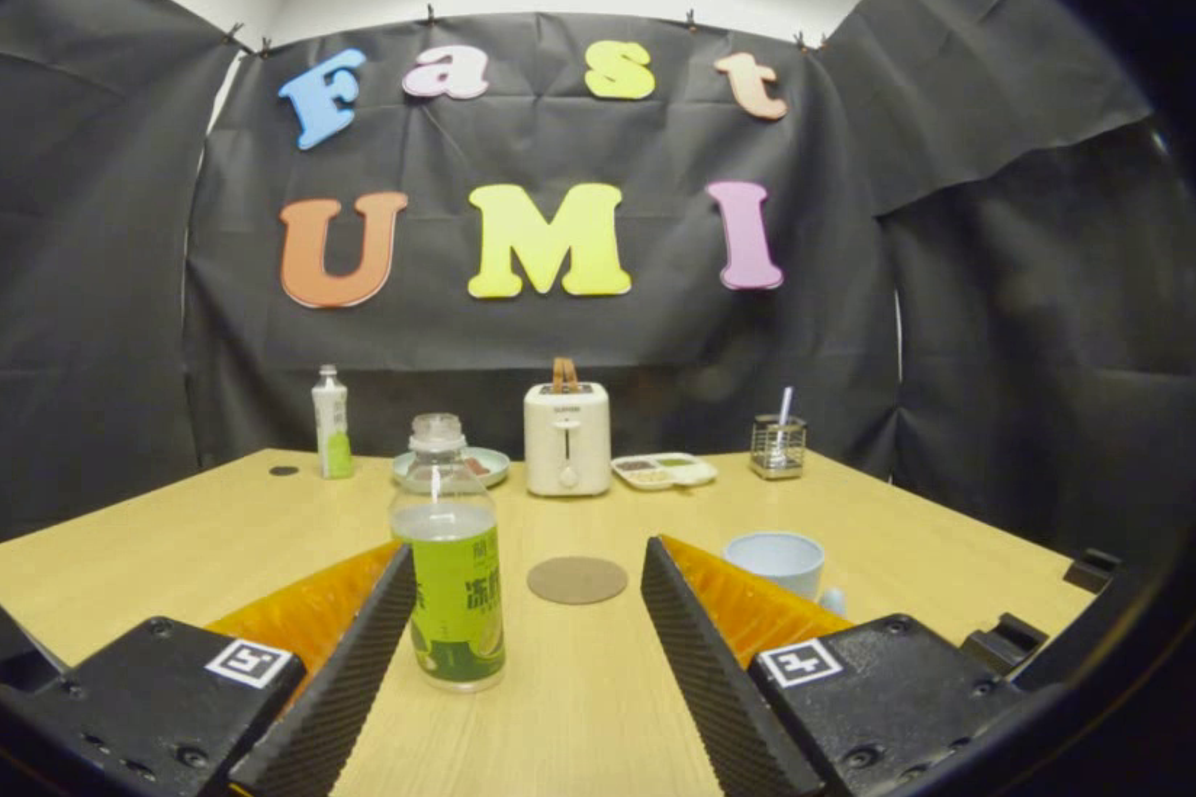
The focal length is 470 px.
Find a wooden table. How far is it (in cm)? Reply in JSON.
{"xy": [174, 543], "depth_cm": 36.8}
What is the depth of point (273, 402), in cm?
90.2
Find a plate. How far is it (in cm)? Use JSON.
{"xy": [486, 460], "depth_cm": 81.4}
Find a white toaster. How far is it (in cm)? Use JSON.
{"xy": [566, 437], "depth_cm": 65.4}
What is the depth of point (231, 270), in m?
0.869
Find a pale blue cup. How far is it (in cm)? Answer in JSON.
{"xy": [777, 558], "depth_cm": 28.8}
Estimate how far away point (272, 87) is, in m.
0.862
